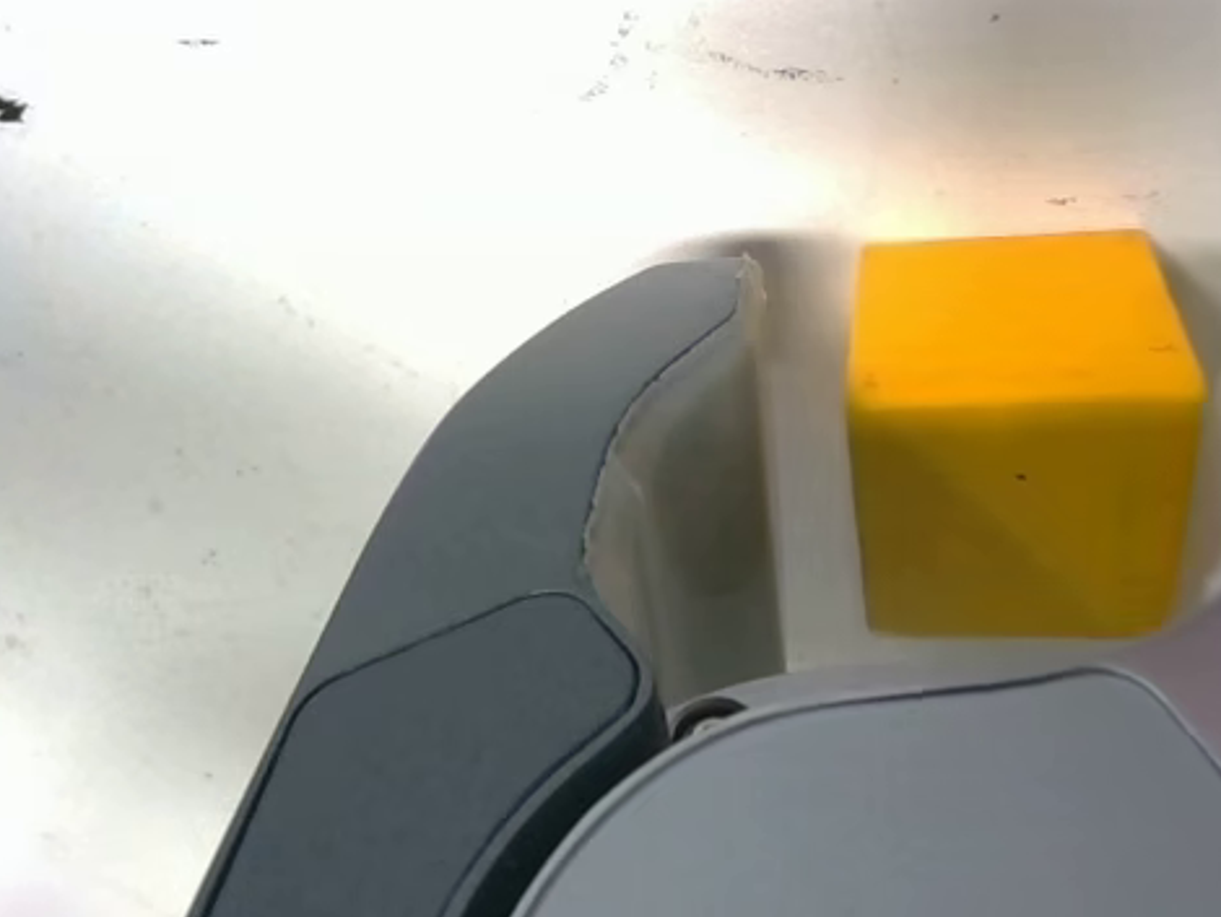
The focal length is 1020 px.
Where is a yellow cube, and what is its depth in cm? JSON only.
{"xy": [1024, 372], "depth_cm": 11.4}
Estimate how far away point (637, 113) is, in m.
0.143
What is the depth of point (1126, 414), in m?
0.109
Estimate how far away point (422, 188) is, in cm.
15.5
